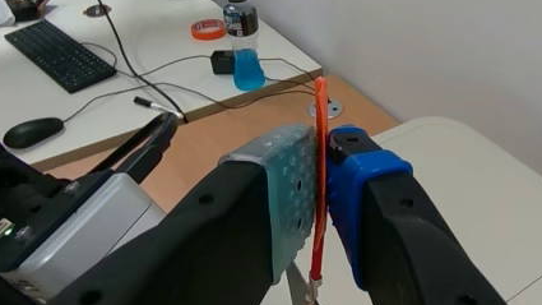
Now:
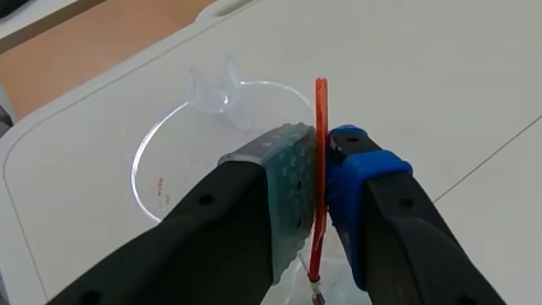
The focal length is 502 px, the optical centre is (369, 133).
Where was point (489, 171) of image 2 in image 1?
out of view
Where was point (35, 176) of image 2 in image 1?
out of view
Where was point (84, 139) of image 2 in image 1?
hidden
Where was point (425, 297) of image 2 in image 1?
on the gripper
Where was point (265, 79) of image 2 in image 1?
hidden
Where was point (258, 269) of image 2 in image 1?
on the gripper
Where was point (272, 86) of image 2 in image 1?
hidden
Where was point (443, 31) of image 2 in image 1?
hidden
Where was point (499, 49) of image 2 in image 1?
hidden
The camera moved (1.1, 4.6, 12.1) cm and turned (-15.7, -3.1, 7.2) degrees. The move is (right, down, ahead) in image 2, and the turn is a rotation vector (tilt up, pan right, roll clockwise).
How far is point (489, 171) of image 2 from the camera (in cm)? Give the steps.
Same point in image 1: out of view, so can't triangulate
Depth ≈ 32.8 cm
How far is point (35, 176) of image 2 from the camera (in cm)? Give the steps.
Same point in image 1: out of view, so can't triangulate
Depth ≈ 35.9 cm
